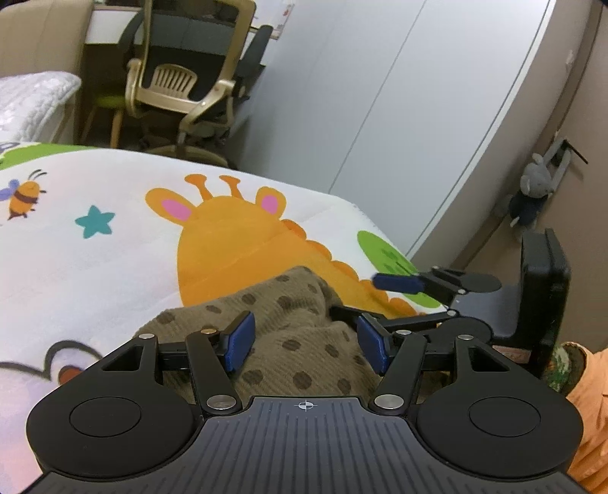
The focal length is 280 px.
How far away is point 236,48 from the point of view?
765 millimetres

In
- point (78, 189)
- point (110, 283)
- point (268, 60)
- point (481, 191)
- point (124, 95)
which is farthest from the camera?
point (268, 60)

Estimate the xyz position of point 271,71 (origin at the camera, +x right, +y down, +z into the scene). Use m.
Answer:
(-0.162, -0.877, 1.173)

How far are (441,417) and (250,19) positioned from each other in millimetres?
1033

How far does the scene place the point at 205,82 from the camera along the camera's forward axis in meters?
0.873

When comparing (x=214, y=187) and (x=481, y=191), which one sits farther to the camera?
(x=481, y=191)

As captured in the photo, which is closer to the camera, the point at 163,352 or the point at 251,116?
the point at 163,352

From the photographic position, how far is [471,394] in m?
0.058

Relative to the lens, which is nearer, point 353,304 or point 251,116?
point 353,304

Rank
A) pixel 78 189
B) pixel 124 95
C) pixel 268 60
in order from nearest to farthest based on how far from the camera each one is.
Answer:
pixel 78 189 → pixel 124 95 → pixel 268 60

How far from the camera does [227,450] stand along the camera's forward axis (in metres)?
0.045

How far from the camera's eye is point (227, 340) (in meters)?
0.100

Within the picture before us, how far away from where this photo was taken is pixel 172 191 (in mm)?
291

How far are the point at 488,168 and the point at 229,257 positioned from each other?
0.735 metres

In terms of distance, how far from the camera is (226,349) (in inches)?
3.74

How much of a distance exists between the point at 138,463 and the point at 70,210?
27.3 centimetres

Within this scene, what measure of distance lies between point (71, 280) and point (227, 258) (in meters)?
0.147

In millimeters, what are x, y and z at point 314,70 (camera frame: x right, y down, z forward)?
(39, -718, 958)

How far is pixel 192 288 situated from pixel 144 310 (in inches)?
1.81

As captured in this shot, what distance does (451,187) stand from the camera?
0.646 metres

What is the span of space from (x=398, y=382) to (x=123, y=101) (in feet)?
4.819

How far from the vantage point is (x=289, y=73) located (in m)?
1.074

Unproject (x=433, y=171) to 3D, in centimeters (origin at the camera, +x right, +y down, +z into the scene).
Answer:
(34.1, -21.6, 67.9)
